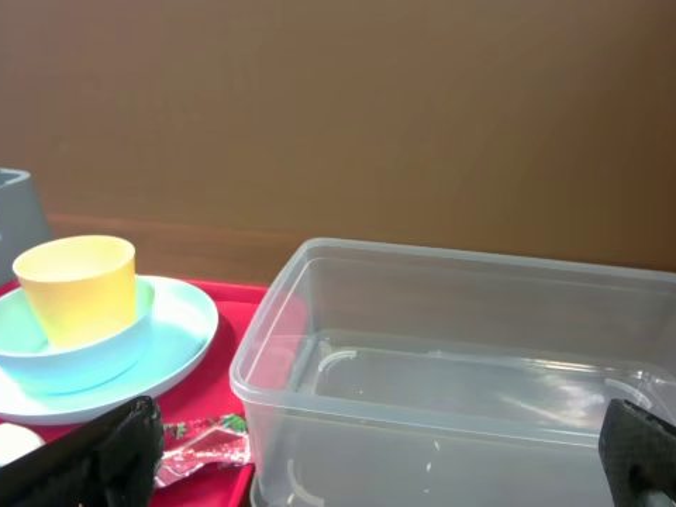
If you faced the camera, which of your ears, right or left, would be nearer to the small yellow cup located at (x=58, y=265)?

right

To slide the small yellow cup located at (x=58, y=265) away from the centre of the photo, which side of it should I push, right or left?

right

